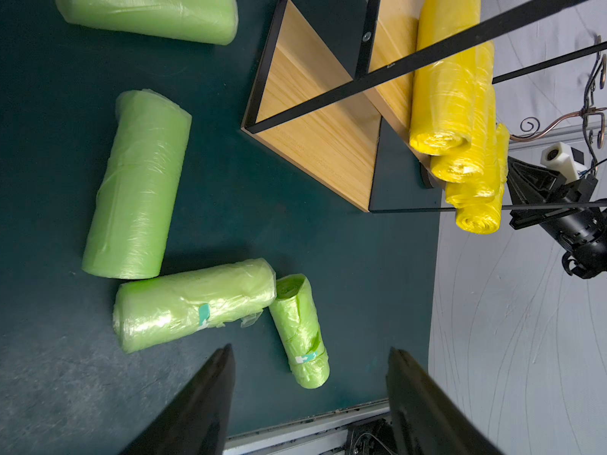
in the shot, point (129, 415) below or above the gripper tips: below
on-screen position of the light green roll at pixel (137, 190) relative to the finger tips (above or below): above
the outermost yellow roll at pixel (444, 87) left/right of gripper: right
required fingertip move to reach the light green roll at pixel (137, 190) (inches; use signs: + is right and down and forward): -5, -1, 5
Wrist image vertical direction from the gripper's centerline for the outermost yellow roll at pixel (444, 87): up
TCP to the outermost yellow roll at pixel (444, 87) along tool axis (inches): 7
